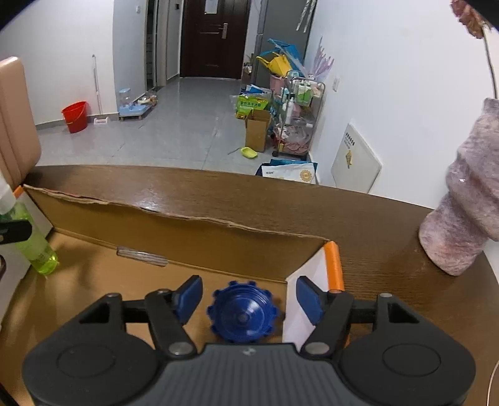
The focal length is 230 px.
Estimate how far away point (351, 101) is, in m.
1.049
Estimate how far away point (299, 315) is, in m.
0.163
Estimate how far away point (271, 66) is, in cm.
196.7
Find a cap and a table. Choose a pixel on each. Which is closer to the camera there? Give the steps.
Cap: pixel (244, 315), depth ≈ 17.0 cm
Table: pixel (374, 224), depth ≈ 29.4 cm
Comparison: 17.0 < 29.4
Closer: cap
